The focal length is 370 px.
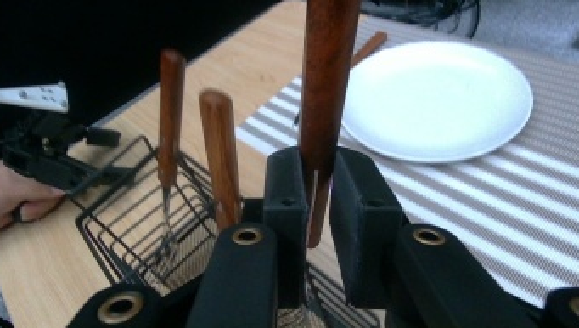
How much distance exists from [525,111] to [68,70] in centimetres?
81.8

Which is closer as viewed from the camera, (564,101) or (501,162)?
(501,162)

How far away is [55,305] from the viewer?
1.160 ft

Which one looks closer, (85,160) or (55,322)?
(55,322)

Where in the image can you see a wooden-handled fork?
(330, 62)

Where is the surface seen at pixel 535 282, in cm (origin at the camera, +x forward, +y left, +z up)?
(28.1, -18.6, -9.0)

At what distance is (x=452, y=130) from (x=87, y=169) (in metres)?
0.39

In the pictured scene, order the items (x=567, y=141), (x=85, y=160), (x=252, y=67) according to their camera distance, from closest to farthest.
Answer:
(x=567, y=141) → (x=85, y=160) → (x=252, y=67)

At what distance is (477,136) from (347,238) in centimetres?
34.1

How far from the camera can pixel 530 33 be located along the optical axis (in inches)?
55.49

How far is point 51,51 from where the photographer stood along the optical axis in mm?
728

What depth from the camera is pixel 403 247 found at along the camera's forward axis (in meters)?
0.07

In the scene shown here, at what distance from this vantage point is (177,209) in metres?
0.39

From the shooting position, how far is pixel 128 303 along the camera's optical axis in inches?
2.34

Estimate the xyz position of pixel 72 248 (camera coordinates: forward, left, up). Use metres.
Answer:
(0.397, 0.240, -0.094)

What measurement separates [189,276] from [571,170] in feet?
1.18

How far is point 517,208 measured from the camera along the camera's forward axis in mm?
323

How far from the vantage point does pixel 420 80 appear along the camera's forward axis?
450 mm
